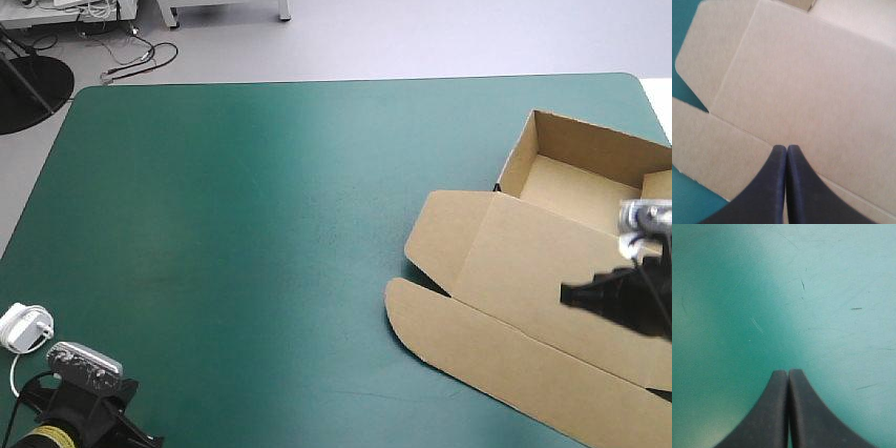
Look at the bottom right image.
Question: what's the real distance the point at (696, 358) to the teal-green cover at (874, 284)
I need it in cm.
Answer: It's about 16.1 centimeters.

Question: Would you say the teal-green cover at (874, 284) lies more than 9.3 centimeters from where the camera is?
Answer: Yes.

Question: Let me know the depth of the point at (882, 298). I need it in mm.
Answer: Its depth is about 218 millimeters.

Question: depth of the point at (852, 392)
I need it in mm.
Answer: Roughly 203 millimeters from the viewpoint.

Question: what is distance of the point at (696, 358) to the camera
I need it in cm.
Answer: The camera is 22.8 centimeters from the point at (696, 358).

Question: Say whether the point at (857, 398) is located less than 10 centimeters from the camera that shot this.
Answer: No.

